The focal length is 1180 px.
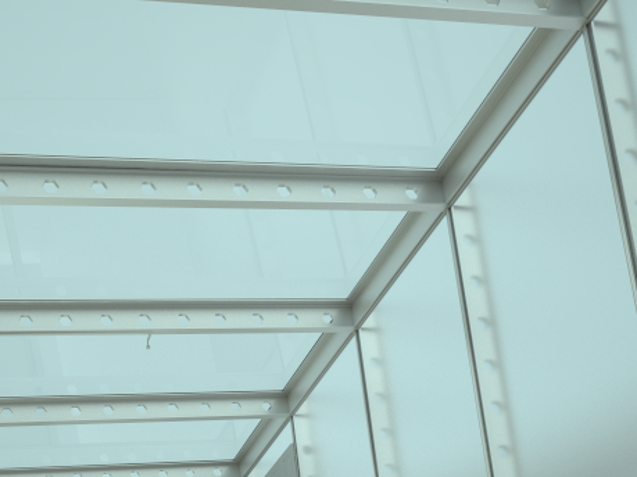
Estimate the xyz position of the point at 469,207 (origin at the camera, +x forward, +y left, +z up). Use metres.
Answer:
(8.24, -0.97, 0.17)

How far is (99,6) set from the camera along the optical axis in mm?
6649

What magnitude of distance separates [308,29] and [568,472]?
276cm

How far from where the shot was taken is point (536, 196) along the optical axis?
7446 millimetres

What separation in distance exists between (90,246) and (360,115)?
2039 millimetres

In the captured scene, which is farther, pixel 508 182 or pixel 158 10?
pixel 508 182

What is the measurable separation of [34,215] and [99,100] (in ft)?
3.83

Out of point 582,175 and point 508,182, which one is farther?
point 508,182

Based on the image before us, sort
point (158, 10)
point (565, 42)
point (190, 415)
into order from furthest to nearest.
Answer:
1. point (190, 415)
2. point (565, 42)
3. point (158, 10)

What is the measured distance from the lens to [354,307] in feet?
32.5

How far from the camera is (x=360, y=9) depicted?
6.71 m

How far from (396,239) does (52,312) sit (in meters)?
2.59

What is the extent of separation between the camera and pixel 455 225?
8404 mm

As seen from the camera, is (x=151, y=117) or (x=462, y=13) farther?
(x=151, y=117)

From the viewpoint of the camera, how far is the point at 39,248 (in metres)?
8.42

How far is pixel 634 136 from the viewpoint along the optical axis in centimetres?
659

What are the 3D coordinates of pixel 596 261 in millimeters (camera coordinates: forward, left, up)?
(6752, -1481, -134)

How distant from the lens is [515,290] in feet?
24.7

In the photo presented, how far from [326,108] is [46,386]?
155 inches

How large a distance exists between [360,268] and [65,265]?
7.38 feet

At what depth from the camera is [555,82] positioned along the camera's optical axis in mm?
7411

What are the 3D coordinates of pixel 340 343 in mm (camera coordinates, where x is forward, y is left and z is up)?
(10113, -189, -824)

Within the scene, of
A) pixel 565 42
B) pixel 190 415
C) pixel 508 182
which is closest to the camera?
pixel 565 42
